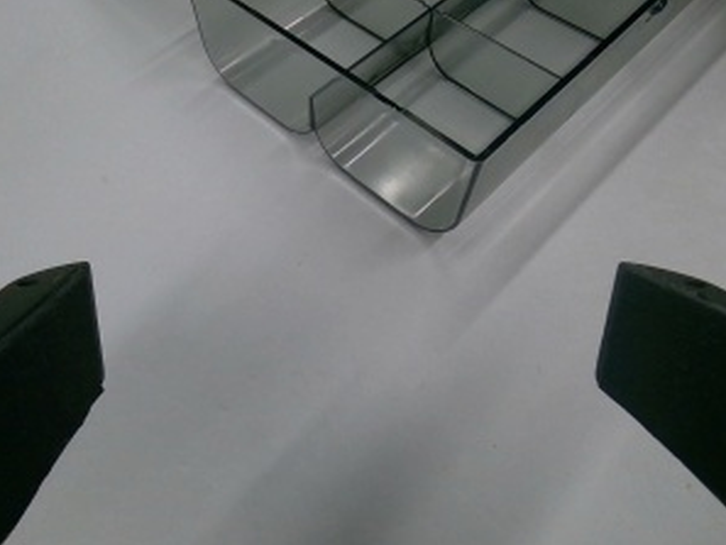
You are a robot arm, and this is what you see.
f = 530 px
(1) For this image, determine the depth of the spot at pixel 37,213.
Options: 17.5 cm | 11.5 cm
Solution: 17.5 cm
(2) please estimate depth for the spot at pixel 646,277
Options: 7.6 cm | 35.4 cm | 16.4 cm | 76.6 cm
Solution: 7.6 cm
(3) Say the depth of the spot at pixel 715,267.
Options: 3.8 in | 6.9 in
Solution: 6.9 in
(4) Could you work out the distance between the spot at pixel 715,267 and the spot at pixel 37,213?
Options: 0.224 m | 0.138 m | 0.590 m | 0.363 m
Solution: 0.224 m
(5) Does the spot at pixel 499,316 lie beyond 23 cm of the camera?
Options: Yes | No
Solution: No
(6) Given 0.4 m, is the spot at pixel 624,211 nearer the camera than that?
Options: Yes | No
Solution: Yes
